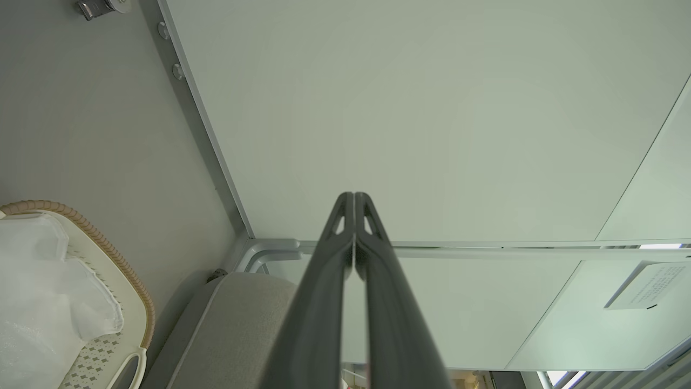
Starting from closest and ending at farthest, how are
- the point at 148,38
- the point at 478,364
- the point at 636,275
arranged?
the point at 148,38
the point at 636,275
the point at 478,364

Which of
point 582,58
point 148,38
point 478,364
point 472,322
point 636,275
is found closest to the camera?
point 582,58

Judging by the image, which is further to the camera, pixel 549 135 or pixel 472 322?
pixel 472 322

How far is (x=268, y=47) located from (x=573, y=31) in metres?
0.60

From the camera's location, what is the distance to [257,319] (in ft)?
1.96

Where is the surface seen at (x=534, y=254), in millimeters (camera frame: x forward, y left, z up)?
(778, -566, -210)

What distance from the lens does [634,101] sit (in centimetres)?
51.8

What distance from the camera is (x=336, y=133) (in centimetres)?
65.4

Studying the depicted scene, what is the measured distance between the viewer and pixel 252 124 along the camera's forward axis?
0.66m

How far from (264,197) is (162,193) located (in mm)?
263

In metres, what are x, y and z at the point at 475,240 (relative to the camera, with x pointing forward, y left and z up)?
(0.794, -0.391, -0.169)

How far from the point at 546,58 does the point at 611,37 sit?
0.12 meters

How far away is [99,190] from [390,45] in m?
0.62

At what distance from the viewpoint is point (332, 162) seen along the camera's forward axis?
0.70m

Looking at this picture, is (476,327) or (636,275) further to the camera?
(476,327)

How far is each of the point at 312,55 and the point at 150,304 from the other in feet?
1.79

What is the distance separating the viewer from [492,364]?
3.907 feet

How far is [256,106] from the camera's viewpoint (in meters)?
0.64

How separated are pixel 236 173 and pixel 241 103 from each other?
0.21 meters

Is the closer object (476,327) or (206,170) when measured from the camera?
(206,170)

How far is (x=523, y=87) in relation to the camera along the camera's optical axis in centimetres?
53.9

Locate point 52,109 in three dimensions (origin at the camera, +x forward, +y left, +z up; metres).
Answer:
(0.387, 0.461, 0.118)

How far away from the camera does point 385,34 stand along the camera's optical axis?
0.52 metres
